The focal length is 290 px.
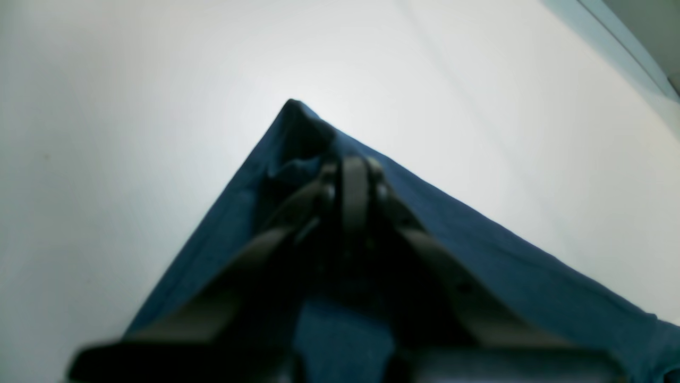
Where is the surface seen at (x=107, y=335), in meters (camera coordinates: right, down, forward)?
(-0.129, 0.076, 0.154)

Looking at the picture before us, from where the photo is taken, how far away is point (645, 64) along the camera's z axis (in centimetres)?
44.9

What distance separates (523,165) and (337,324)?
0.24m

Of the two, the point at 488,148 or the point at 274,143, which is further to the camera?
the point at 488,148

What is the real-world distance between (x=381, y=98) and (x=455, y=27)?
0.14 metres

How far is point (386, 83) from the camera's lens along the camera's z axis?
0.843 ft

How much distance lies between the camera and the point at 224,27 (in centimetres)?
21.6

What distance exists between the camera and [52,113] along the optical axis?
0.17 meters

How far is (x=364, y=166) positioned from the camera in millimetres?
109

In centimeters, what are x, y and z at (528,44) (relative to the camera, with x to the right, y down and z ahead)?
(22.1, -18.1, 34.5)

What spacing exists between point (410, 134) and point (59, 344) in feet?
0.87

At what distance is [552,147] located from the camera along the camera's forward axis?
0.32m

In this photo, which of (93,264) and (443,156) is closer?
(93,264)

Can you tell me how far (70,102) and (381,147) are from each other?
20.8cm

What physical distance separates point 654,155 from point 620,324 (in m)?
0.27

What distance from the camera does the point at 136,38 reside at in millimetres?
192

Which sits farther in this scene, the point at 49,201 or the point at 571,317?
the point at 571,317

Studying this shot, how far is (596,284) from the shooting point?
0.946 ft

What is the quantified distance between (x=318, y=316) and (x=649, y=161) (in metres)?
0.49

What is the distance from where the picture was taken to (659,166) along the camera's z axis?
0.39m

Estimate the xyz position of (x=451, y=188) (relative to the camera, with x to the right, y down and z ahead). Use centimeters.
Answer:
(9.4, -0.5, 25.6)
